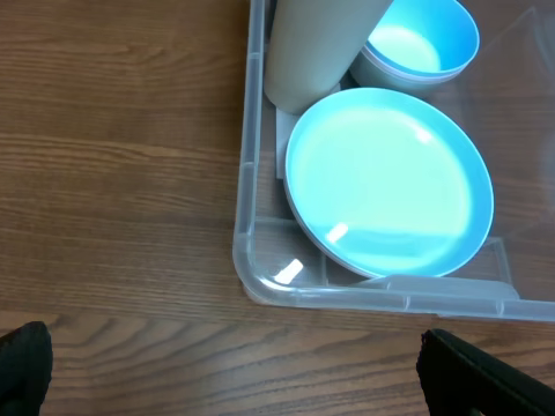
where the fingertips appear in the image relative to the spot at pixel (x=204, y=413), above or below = Above.
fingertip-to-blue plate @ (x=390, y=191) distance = 28.9 cm.
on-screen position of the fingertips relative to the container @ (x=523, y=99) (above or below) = Below.
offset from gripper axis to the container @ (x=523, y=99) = 27.5 cm to the right and 0.9 cm up.
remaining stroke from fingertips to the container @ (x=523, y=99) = 29.8 cm.
